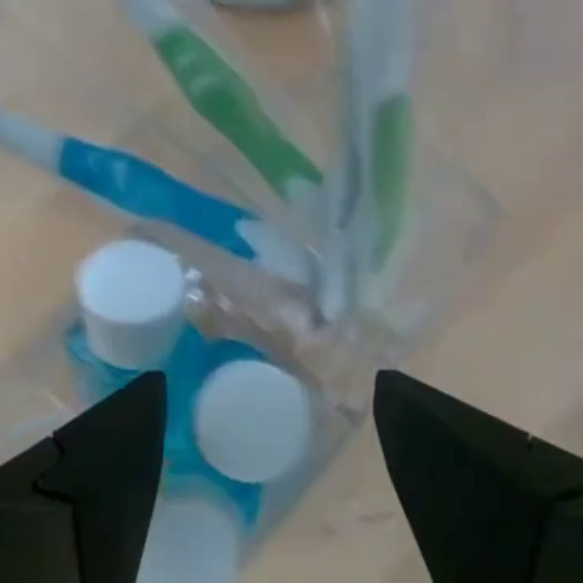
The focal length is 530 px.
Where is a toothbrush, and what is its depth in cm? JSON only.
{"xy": [221, 96], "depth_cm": 20.3}
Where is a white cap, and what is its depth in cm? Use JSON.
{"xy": [130, 282], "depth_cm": 10.8}
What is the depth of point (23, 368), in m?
0.198
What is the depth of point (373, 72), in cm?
19.9
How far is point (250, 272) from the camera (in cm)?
19.4
